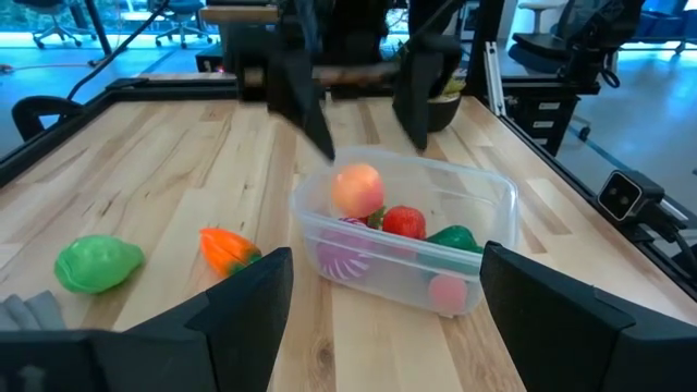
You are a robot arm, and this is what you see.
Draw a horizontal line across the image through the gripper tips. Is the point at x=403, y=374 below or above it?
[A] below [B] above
A
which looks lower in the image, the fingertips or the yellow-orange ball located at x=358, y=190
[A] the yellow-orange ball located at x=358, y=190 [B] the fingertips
B
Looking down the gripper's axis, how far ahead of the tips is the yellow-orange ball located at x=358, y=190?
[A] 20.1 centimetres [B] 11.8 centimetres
A
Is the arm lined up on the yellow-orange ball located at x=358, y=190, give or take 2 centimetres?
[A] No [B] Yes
A
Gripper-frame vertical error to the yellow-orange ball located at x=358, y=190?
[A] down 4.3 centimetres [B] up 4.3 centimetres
A
